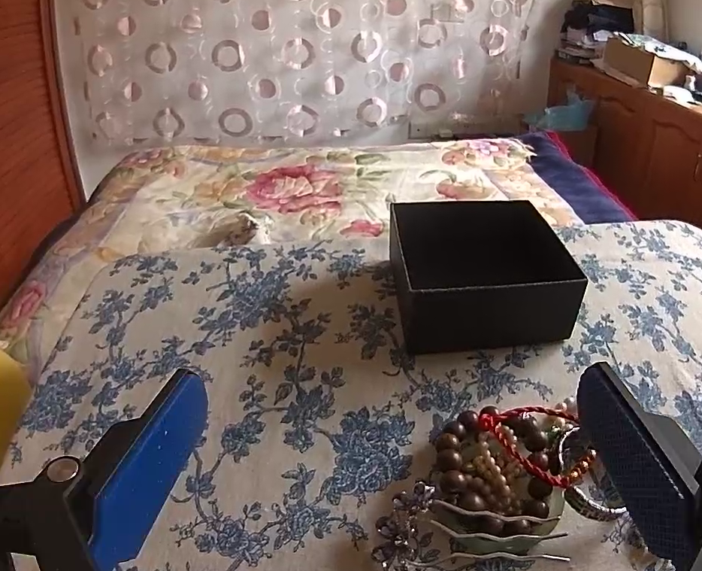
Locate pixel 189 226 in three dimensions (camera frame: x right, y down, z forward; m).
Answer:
(-0.396, -0.135, 1.074)

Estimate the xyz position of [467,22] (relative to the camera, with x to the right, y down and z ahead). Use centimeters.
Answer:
(53.3, -123.3, 188.0)

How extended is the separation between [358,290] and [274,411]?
0.457 feet

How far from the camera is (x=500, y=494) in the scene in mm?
218

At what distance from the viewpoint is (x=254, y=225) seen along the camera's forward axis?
95.7cm

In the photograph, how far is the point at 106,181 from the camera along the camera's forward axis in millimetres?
1258

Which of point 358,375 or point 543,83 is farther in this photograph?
point 543,83

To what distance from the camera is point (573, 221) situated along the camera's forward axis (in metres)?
1.069

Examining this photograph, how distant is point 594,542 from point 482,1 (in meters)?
2.243

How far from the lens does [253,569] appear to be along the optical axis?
20.0 cm

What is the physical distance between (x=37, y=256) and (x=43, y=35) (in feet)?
1.938

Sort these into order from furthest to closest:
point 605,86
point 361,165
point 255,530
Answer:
point 605,86
point 361,165
point 255,530

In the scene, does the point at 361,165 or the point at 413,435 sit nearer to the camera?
the point at 413,435

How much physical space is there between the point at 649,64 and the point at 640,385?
67.53 inches

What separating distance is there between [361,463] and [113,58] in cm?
222.8

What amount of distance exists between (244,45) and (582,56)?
1623mm

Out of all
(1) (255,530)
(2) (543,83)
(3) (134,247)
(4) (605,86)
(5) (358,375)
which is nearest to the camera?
(1) (255,530)

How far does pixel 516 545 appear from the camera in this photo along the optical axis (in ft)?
0.640

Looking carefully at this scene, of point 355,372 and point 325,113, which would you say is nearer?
point 355,372

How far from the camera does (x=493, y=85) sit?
2056 millimetres

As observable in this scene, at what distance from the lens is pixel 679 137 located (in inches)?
51.35

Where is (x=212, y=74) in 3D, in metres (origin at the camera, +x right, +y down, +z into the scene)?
(-0.661, -0.951, 1.913)

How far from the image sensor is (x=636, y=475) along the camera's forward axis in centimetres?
7.3
